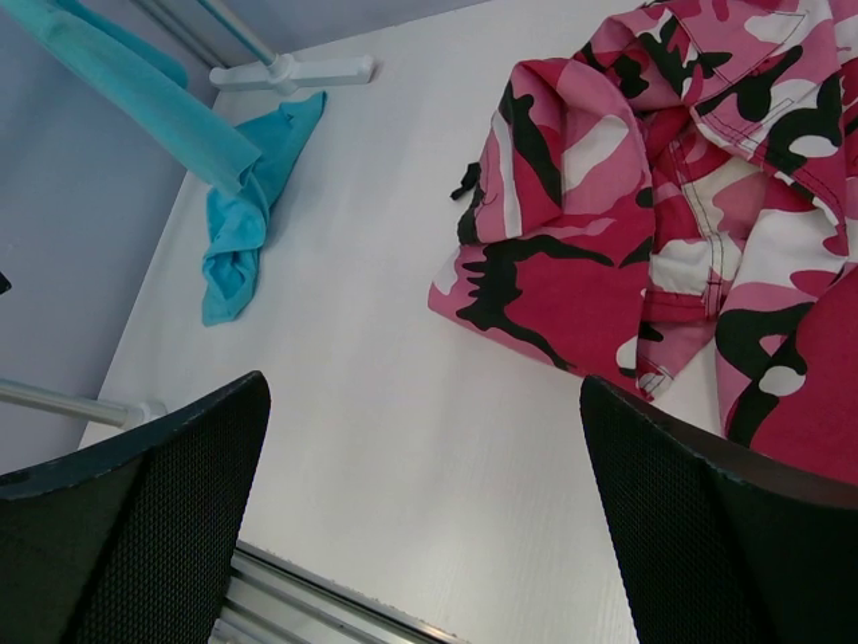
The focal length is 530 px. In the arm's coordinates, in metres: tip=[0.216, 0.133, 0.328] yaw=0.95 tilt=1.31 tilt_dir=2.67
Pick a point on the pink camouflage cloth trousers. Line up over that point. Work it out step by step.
Pink camouflage cloth trousers: at (662, 208)
Where the gripper would land: (626, 483)
Offset right in the picture: about 0.063 m
Offset up in the picture: about 0.205 m
Picture right, in the arm's axes = (cos(yaw), sin(yaw)) = (cos(0.95), sin(0.95)) = (0.582, 0.813)
Picture up, in the arm's axes = (-sin(yaw), cos(yaw)) = (-0.813, 0.582)
Move = offset right * picture right + offset up * picture up = 0.063 * (0.582, 0.813) + 0.205 * (-0.813, 0.582) = (-0.130, 0.171) m
Target = tip + move = (0.216, 0.133) + (-0.130, 0.171) = (0.086, 0.304) m
Distance to move = sqrt((-0.130)^2 + 0.171^2) = 0.215 m
Already lined up (within 0.02 m)? 0.215 >= 0.02, so no
